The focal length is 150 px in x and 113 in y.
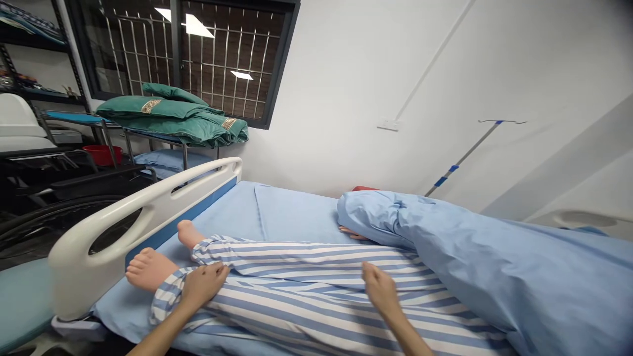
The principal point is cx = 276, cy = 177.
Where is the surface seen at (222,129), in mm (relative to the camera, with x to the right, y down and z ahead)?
(-384, -449, 1082)

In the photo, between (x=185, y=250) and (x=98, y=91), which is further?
(x=98, y=91)

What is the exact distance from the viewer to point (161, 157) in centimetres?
136.2

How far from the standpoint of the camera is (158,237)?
478 mm

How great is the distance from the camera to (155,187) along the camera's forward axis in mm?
418

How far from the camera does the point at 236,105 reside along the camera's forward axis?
212.6 centimetres

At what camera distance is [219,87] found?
2213 mm

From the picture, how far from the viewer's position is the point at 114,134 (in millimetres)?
1622

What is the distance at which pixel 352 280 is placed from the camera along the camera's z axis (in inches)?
18.87

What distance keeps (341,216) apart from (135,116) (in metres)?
1.535

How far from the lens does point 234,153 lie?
153.1 cm

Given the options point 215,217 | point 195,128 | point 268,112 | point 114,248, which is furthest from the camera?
point 268,112

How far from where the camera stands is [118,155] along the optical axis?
4.783ft

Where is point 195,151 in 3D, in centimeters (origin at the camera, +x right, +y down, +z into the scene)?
(-75.9, -31.7, 143.2)

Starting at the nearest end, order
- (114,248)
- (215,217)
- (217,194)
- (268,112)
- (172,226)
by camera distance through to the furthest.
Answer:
1. (114,248)
2. (172,226)
3. (215,217)
4. (217,194)
5. (268,112)

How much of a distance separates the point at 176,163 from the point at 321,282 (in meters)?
1.417

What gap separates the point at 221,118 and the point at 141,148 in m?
1.396

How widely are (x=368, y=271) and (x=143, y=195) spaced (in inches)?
22.72

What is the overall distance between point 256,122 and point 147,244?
4.429ft

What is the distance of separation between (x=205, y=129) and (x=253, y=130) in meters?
0.574

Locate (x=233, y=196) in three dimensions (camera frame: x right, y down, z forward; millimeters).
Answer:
(-249, 143, 880)

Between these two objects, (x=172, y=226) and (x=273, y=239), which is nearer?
(x=172, y=226)
